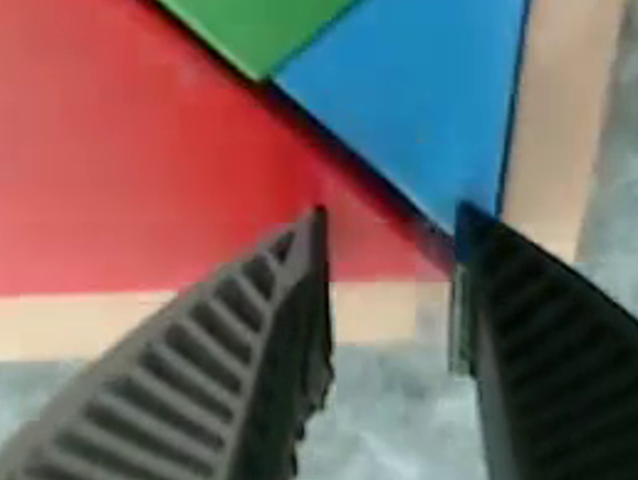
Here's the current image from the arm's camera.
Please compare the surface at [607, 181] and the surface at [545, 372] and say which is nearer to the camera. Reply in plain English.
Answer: Comparing the surface at [607, 181] and the surface at [545, 372], the smaller distance from the camera belongs to the surface at [545, 372].
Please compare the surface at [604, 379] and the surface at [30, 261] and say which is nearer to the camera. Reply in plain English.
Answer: Comparing the surface at [604, 379] and the surface at [30, 261], the smaller distance from the camera belongs to the surface at [604, 379].
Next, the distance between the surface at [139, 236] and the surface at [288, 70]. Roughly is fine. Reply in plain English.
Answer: In the real scene, the surface at [139, 236] and the surface at [288, 70] are separated by 1 inch, point to point.
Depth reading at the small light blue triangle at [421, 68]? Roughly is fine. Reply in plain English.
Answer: From the viewpoint of this photo, the small light blue triangle at [421, 68] is 4 inches away.
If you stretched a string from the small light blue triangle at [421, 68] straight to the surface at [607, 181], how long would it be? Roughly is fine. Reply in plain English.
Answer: The real-world distance between the small light blue triangle at [421, 68] and the surface at [607, 181] is approximately 1 inch.
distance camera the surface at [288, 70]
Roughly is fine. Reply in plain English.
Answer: The surface at [288, 70] has a depth from the camera of 4 inches.
